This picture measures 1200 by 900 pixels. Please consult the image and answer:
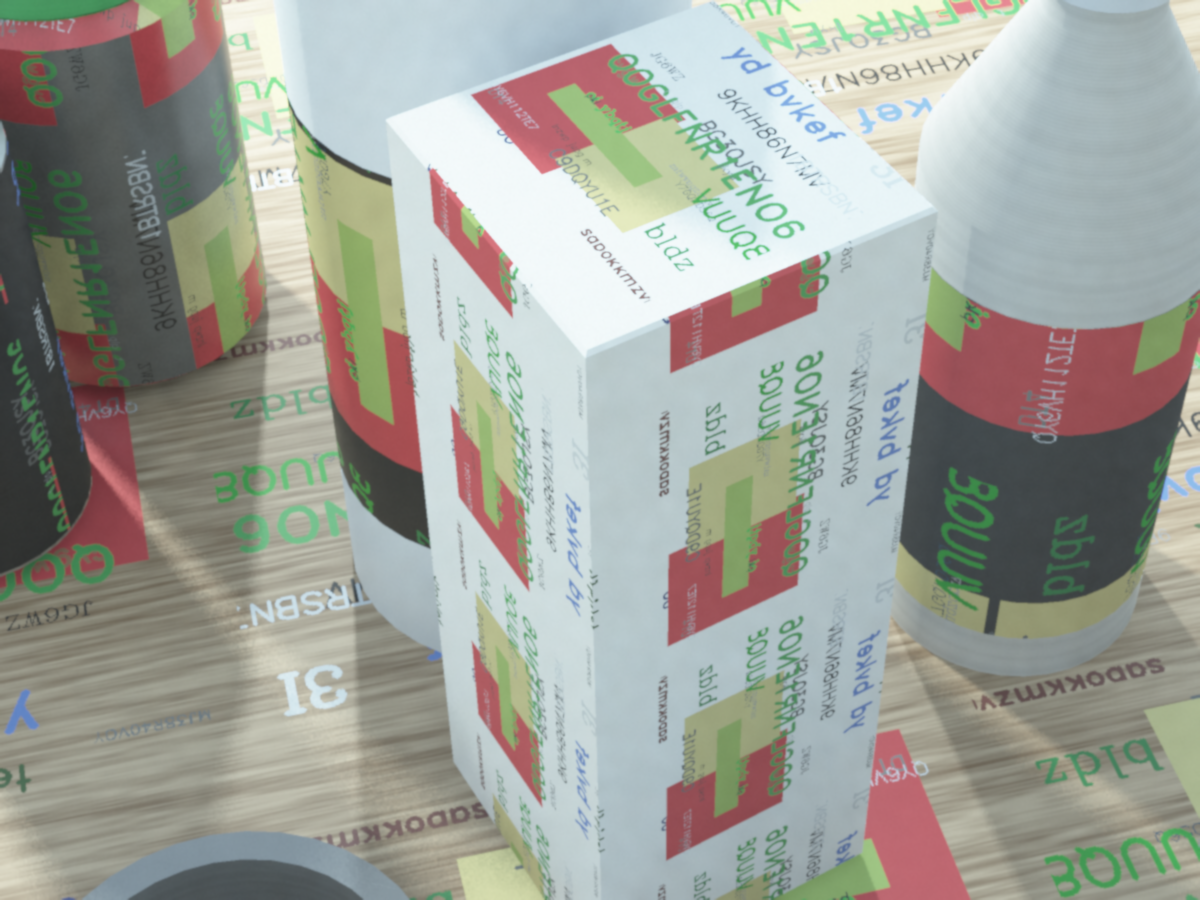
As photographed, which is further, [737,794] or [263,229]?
[263,229]

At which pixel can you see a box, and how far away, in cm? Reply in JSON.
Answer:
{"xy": [662, 454], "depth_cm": 39.7}

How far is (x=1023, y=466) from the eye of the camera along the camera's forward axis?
517mm

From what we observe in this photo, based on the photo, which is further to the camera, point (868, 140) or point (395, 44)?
point (868, 140)

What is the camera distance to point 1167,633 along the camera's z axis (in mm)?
580

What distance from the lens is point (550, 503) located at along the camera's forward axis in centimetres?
41.4

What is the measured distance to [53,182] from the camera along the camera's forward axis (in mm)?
586

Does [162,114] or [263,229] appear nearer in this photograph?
[162,114]

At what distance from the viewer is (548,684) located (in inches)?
18.06

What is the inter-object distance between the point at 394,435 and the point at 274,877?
0.104m

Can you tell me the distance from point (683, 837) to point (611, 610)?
0.287 feet

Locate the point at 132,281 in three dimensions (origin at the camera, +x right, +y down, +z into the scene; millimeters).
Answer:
(-125, -45, 613)

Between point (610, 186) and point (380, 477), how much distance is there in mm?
163

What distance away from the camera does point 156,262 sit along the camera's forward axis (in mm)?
611

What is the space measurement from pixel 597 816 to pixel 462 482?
0.073 meters

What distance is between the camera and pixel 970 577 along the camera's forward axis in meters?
0.550

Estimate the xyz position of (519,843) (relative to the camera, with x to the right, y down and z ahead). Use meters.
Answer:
(-0.019, 0.091, 0.529)

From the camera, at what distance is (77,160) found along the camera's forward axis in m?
0.581
